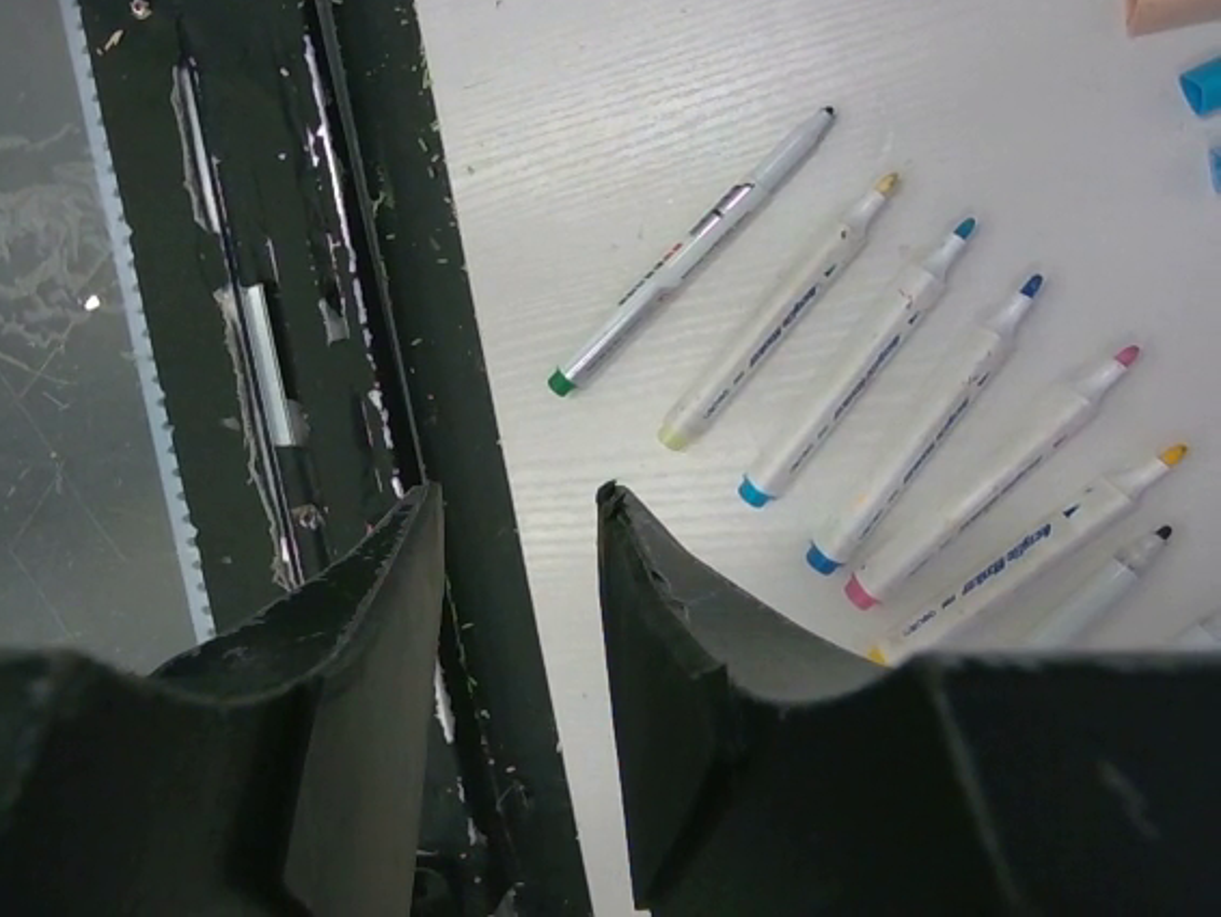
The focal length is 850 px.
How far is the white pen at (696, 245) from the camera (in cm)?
27.8
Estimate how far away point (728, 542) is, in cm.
29.4
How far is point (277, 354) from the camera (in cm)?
35.7
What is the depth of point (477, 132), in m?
0.314
